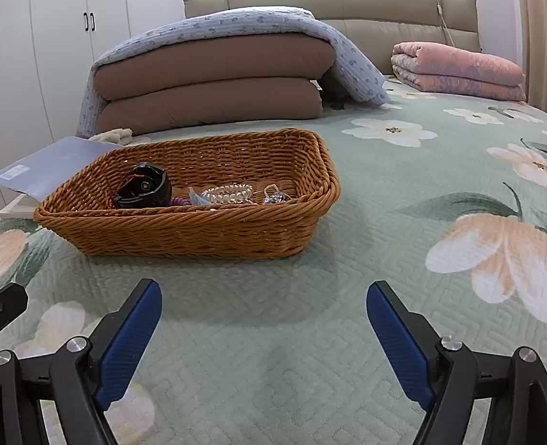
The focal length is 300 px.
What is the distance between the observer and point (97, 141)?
1.821ft

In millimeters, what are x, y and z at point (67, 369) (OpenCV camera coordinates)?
(-54, 41, 57)

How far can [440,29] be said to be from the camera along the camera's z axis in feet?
4.307

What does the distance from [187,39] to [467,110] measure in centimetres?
83.6

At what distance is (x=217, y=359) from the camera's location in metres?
0.170

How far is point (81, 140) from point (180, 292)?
0.519 meters

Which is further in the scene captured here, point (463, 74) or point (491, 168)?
point (463, 74)

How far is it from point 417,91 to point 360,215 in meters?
1.071

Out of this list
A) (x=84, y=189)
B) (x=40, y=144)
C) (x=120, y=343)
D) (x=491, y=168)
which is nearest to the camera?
(x=120, y=343)

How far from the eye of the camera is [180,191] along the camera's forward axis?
0.352 metres

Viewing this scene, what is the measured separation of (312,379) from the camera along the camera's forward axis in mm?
153

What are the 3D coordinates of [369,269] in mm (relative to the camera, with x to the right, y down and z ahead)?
(77, 38, 226)

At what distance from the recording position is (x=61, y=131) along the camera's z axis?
1177 mm

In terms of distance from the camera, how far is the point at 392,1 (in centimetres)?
126.8

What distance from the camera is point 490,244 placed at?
0.226m

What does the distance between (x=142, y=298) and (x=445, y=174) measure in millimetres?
395

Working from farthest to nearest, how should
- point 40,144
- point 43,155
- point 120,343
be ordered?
point 40,144 > point 43,155 > point 120,343

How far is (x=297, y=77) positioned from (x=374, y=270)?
1.920ft

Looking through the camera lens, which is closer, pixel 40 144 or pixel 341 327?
pixel 341 327

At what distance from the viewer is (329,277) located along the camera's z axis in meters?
0.223

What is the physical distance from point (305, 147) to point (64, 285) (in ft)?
0.966

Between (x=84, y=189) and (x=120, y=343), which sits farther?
(x=84, y=189)

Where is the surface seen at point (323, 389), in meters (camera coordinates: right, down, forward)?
(0.029, 0.095, 0.146)
